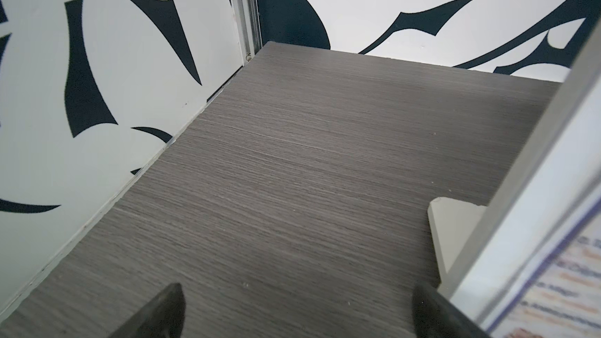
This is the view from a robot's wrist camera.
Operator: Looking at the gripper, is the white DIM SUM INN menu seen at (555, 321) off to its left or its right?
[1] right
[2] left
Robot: 1
